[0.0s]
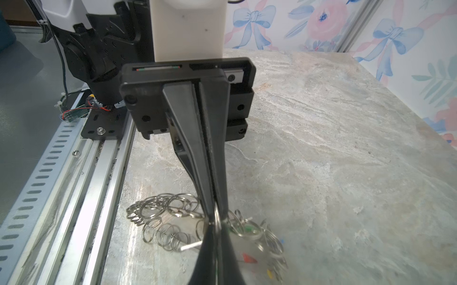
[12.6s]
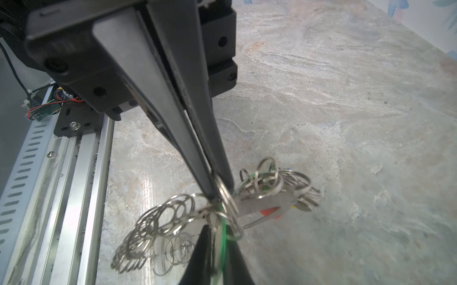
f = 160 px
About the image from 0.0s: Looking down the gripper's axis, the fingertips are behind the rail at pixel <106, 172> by 16 cm.
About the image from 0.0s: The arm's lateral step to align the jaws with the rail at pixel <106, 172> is 18 cm left.
